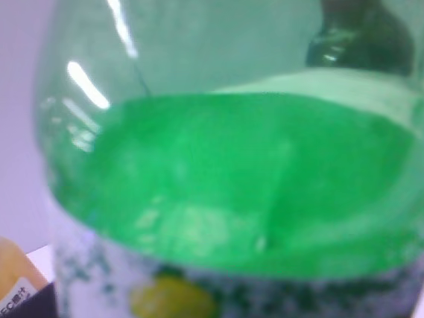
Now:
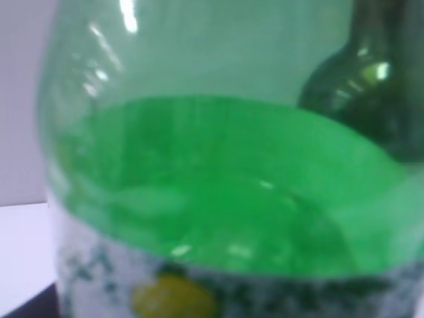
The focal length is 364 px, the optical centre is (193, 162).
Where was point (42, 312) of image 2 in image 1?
on the gripper
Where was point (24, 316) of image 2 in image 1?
on the gripper
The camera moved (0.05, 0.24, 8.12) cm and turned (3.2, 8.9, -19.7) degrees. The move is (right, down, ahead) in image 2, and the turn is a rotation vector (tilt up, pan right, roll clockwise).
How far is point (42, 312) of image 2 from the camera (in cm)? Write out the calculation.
Match in image 1: it moves with the camera, so can't triangulate
Depth by eye ≈ 7.4 cm
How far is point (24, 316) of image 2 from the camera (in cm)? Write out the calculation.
Match in image 1: it moves with the camera, so can't triangulate
Depth by eye ≈ 7.2 cm
